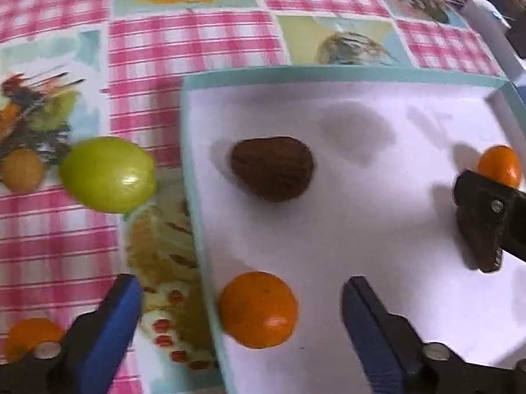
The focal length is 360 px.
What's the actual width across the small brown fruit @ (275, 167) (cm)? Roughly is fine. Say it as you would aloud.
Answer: Four centimetres
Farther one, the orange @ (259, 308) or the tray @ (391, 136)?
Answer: The tray
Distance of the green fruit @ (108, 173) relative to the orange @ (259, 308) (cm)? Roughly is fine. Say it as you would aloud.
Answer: Nine centimetres
